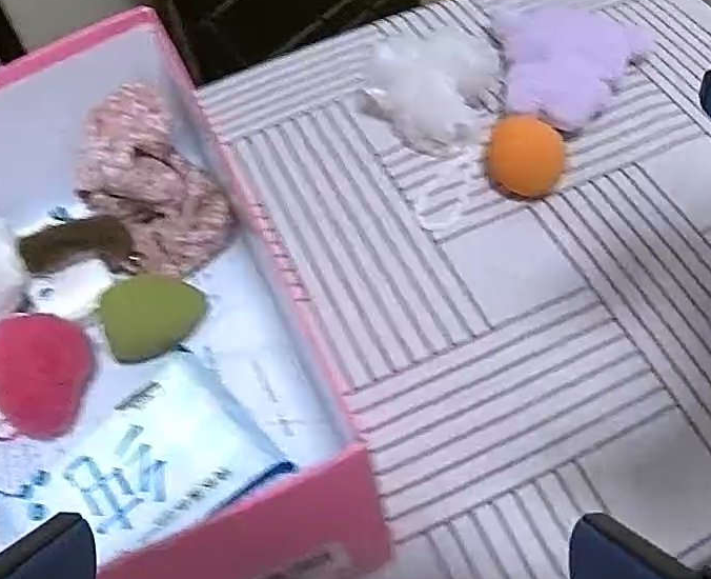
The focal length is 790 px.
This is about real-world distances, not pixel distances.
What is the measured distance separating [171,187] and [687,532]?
288mm

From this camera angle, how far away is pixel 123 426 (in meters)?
0.338

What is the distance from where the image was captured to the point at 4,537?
0.330 metres

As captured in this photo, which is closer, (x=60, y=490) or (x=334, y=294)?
(x=60, y=490)

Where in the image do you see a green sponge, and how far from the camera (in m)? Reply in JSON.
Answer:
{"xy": [148, 317], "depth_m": 0.366}

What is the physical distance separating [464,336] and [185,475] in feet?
0.471

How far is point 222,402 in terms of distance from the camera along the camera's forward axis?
1.139 ft

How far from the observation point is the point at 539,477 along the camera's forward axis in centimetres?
32.1

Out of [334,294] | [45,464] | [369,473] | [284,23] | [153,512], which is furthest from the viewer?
[284,23]

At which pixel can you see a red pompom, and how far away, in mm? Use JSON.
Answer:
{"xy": [38, 375], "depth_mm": 348}

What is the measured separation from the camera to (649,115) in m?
0.442

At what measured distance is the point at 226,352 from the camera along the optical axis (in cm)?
37.9

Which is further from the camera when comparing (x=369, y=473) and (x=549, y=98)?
(x=549, y=98)

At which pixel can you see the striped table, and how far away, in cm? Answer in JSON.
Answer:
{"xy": [632, 343], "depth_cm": 35.3}

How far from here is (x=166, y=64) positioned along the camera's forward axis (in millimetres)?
389

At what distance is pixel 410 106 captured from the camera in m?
0.435

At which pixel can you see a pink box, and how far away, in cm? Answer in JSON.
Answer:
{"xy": [275, 575], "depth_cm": 25.9}

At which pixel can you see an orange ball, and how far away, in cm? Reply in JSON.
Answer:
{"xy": [524, 159], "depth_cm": 39.5}

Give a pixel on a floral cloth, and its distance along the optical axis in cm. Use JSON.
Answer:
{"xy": [154, 191], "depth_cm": 38.0}

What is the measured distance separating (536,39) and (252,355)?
0.816 feet

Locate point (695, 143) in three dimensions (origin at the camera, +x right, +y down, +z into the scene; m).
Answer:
(0.199, -0.087, 0.424)

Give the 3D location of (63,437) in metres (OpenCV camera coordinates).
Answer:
(-0.143, 0.071, 0.362)

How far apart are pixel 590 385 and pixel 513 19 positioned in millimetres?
257
